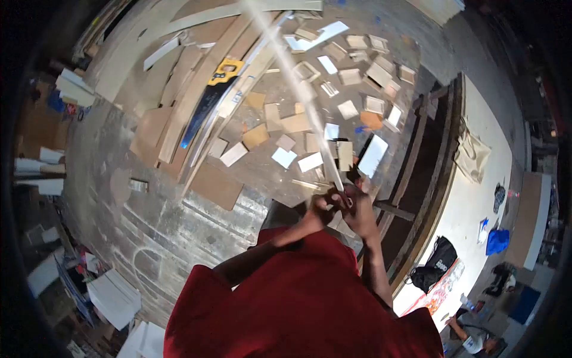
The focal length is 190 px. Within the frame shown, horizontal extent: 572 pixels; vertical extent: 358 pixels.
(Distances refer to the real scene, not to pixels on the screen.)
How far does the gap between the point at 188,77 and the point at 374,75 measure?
77.3 cm

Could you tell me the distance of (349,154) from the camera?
0.662 meters

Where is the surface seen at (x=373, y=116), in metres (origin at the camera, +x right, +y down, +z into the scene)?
(0.345, -0.253, 0.675)

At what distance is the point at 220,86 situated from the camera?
2.005 ft

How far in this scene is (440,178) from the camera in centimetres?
82.1

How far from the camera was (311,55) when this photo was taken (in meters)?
0.661

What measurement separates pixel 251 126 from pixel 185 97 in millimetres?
299

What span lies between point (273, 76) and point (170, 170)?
113.2 cm

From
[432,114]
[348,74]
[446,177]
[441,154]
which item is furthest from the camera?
[432,114]

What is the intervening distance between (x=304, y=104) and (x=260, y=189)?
365 millimetres

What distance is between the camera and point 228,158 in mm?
650

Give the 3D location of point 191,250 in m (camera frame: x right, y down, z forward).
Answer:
(-0.837, 0.616, 1.324)

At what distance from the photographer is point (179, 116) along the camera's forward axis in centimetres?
58.2

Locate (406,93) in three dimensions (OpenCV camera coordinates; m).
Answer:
(0.554, -0.402, 0.682)

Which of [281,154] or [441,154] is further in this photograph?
[441,154]

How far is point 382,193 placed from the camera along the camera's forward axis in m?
1.368

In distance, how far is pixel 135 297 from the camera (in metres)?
1.023

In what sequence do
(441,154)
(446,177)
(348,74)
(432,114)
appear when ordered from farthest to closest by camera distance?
(432,114) → (441,154) → (446,177) → (348,74)

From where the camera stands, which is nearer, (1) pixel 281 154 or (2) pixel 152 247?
(1) pixel 281 154

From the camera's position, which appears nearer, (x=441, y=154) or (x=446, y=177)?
(x=446, y=177)

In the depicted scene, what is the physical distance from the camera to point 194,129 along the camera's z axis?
60.9cm

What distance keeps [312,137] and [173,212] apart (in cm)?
130.0

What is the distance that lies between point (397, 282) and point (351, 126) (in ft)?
2.791
